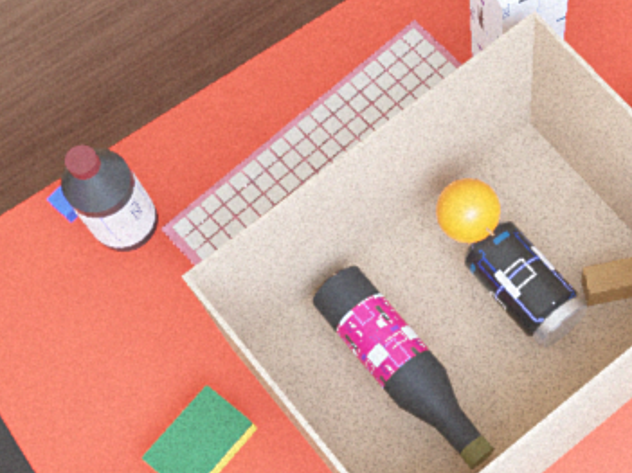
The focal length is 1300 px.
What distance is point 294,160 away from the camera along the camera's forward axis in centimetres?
139.0

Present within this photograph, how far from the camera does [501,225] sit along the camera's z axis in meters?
1.280

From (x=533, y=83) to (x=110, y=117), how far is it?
805 mm

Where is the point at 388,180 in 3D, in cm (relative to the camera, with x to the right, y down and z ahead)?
(7.0, -5.4, 125.7)

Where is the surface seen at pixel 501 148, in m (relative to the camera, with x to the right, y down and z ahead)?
(0.197, -0.094, 1.379)

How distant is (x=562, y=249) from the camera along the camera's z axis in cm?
132.9

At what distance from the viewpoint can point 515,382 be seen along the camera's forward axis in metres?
1.284

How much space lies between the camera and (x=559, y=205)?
1.347 metres

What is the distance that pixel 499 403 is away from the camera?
4.193 ft

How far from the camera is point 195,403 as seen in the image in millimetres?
1296

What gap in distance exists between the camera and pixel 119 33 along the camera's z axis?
1.775 m
